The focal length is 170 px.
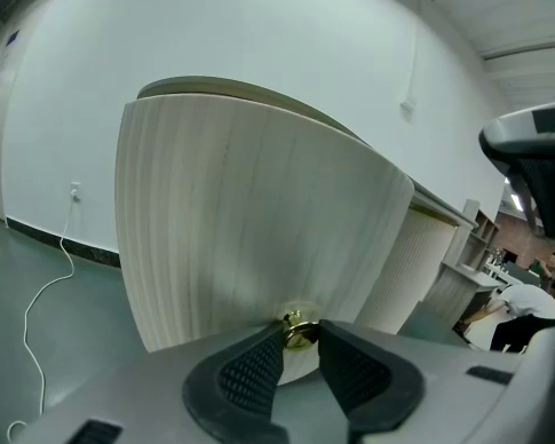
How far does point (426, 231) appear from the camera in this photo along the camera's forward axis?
509 mm

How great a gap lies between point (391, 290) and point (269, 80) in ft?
3.647

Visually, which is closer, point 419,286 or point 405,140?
point 419,286

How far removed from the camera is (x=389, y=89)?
76.4cm

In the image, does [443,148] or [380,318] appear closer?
[380,318]

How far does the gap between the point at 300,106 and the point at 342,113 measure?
823 millimetres

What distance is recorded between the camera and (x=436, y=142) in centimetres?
86.8

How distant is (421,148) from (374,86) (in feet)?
1.671

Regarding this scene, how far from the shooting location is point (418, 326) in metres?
0.920

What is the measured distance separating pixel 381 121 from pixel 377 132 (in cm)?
7.5

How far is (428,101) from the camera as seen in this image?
78.8 cm

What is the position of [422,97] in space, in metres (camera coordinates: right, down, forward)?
(0.928, -0.867, 0.781)

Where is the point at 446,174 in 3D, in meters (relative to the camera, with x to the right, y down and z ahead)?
(1.276, -0.401, 0.939)

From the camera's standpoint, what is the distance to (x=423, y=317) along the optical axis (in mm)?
1033

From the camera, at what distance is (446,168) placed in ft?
3.046

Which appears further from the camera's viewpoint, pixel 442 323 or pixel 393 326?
pixel 442 323

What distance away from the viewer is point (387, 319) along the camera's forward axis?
583 millimetres
